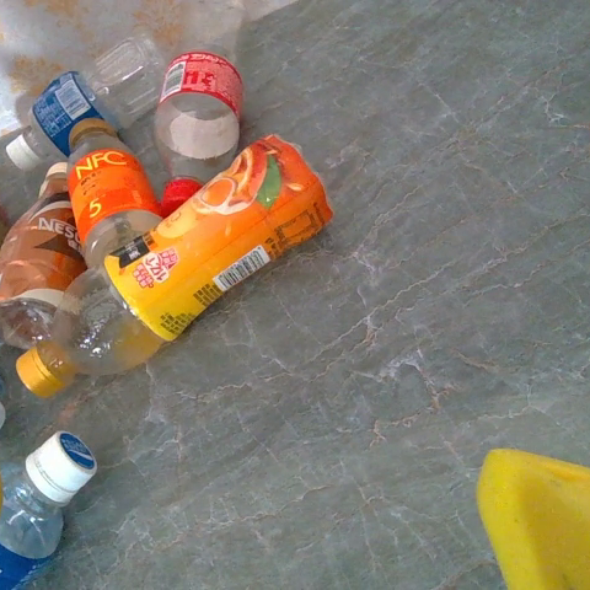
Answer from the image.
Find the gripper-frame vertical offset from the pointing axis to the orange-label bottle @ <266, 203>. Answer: Nudge it 0.2 centimetres up.
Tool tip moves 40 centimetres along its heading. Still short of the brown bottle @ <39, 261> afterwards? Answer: no
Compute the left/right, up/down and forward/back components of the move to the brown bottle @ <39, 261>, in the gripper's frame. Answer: It's 12.5 centimetres to the left, 4.3 centimetres down and 21.2 centimetres forward.
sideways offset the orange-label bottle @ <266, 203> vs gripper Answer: About 1.5 centimetres to the right.
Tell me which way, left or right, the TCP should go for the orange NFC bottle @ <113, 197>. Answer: I'm going with left.
